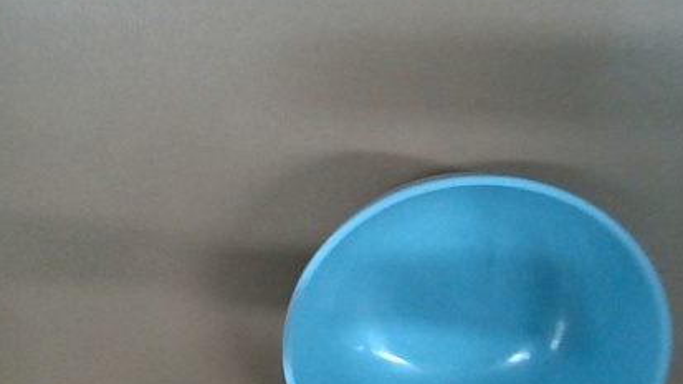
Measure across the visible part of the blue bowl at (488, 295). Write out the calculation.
True span ≈ 13.8 cm
Edges: (284, 356), (669, 315)
Span in pixels = √((669 − 284)² + (356 − 315)²) = 387 px
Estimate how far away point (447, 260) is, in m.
0.272
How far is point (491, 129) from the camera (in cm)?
26.1
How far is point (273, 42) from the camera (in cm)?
25.9
